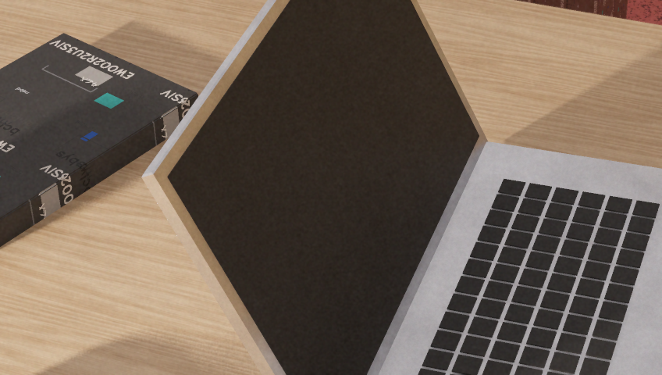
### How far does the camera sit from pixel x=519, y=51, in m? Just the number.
1.42

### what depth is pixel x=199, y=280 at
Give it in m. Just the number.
1.20

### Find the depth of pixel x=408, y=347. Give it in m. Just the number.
1.12

